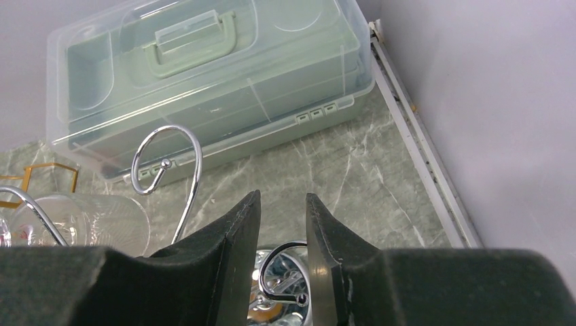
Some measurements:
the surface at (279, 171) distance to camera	0.51m
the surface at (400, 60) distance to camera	0.54m
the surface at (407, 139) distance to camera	0.50m
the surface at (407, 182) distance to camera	0.47m
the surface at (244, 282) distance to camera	0.10m
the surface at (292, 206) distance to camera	0.49m
